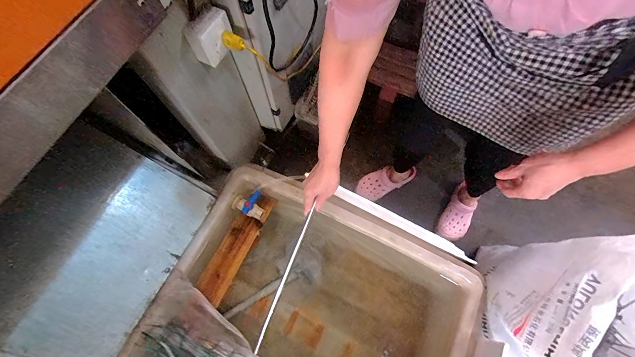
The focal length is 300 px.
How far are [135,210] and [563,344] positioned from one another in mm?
994

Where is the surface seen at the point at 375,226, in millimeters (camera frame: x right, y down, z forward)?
(165, 136, 849)

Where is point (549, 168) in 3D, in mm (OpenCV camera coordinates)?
(330, -15, 416)

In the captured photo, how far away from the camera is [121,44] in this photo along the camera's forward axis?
0.399 metres

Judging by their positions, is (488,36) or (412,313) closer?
(488,36)

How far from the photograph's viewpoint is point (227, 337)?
2.518 ft

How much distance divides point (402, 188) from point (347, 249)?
1.060 ft

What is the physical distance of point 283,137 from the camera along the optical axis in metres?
1.108

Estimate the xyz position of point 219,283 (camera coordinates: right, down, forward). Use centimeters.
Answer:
(-27.3, 29.3, 85.2)

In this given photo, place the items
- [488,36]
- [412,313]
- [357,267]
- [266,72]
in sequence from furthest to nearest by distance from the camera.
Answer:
[357,267] > [412,313] > [266,72] > [488,36]

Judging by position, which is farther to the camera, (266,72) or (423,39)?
(266,72)

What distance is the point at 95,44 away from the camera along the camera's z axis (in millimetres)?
369

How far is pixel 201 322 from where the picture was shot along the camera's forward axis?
767mm

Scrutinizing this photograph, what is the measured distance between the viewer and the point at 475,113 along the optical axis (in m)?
0.635

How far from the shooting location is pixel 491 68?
53.4cm

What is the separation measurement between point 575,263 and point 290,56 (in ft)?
2.878

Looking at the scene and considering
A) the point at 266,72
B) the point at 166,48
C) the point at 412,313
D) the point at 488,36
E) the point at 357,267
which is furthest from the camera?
the point at 357,267

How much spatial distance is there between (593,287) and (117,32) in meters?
0.892

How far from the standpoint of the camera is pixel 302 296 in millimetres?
994

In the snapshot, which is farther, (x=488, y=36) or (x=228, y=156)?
(x=228, y=156)

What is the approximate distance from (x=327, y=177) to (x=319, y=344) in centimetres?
60.9

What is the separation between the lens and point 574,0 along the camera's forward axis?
185 mm

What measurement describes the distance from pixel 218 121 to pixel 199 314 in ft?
1.697
